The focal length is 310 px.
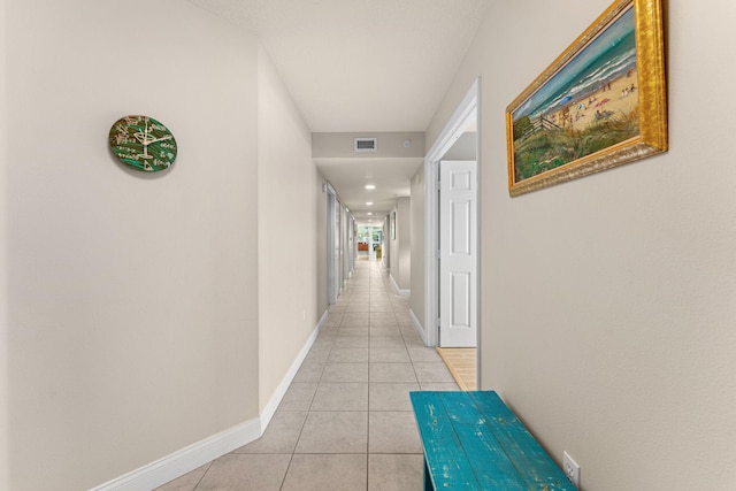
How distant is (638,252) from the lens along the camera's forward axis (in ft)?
2.66

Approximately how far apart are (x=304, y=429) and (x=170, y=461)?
79cm

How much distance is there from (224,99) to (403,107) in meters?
1.87

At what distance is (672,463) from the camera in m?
0.74

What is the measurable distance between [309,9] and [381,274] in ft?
33.6

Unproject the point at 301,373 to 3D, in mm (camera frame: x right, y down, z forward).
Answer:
(-655, 1264, 3035)

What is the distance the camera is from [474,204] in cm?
367

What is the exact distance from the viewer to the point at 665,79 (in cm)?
71

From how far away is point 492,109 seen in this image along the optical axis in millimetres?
1722

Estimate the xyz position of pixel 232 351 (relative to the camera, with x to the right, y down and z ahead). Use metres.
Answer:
(-0.84, 0.65, 1.90)

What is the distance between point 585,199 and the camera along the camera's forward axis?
100 centimetres

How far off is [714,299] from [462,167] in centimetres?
316

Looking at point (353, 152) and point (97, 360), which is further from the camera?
point (353, 152)

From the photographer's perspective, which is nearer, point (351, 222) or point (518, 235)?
point (518, 235)

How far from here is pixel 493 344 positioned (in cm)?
176

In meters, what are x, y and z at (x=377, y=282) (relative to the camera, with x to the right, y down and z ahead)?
(0.30, 1.14, 9.49)

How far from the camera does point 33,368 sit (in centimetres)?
127

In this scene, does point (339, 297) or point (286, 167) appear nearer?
point (286, 167)

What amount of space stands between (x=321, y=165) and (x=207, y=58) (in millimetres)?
2418

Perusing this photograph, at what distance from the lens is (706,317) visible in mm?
658

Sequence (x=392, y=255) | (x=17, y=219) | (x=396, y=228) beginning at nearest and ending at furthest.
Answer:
(x=17, y=219), (x=396, y=228), (x=392, y=255)

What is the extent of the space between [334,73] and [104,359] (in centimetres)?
241

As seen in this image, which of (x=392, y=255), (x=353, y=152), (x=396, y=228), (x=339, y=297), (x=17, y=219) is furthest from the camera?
(x=392, y=255)
